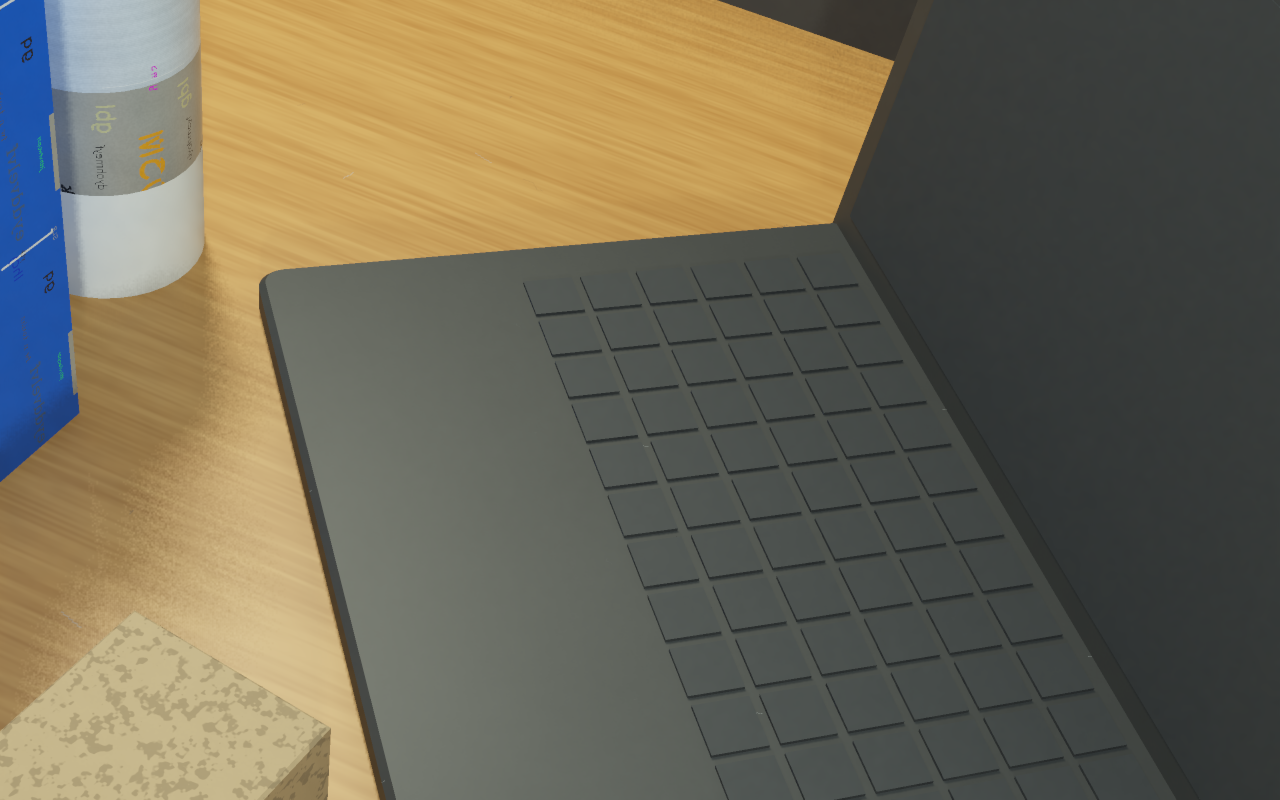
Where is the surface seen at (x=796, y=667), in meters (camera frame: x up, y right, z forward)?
(-0.071, 0.042, 0.499)

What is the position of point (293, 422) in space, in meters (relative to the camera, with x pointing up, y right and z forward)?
(-0.007, -0.100, 0.543)

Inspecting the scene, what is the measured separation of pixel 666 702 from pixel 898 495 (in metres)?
0.108

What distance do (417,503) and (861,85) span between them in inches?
11.81

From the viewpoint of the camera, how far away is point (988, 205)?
1.831 feet

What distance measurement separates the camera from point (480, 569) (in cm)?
51.0

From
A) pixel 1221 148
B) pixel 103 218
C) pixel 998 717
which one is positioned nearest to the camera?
pixel 1221 148

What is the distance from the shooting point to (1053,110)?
526mm

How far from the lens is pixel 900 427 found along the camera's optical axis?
1.882 feet

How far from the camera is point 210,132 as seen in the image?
654mm

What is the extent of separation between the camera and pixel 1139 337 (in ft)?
1.619

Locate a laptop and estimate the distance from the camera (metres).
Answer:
(842, 455), 0.563 metres

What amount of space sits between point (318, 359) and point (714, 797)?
18.5 cm

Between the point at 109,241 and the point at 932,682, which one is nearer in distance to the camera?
the point at 932,682

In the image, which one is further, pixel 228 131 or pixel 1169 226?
pixel 228 131

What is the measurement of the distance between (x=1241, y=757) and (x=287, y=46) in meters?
0.427

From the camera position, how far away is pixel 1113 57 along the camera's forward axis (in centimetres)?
50.0

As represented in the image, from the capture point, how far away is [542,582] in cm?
50.9
